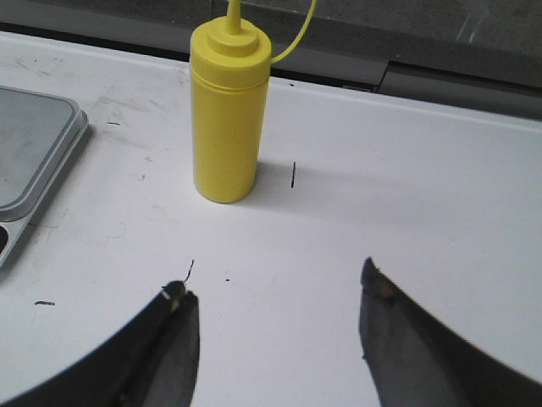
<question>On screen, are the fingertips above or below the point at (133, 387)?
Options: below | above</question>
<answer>above</answer>
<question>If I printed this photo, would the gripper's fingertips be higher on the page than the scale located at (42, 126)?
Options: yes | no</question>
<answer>no</answer>
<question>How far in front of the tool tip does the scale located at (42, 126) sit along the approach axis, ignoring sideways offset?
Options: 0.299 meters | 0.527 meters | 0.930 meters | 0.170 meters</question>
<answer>0.299 meters</answer>
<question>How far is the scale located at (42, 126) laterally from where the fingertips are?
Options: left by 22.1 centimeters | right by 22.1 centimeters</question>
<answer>left by 22.1 centimeters</answer>
